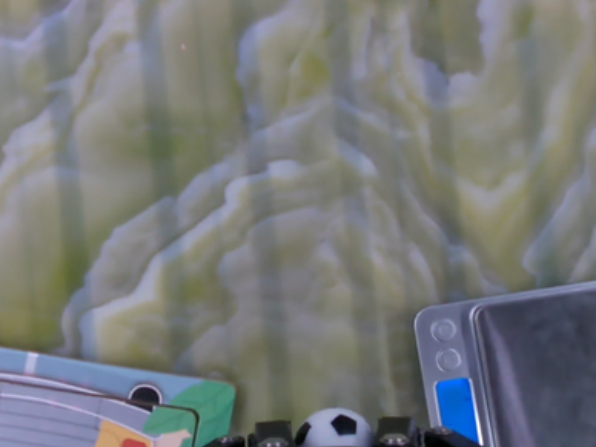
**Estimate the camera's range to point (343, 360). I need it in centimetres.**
29.2

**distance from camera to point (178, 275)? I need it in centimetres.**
29.6

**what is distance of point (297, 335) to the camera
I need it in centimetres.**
29.3

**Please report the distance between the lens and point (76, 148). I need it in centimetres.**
30.1

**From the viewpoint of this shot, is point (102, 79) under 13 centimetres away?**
No

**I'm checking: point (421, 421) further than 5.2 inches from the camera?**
Yes

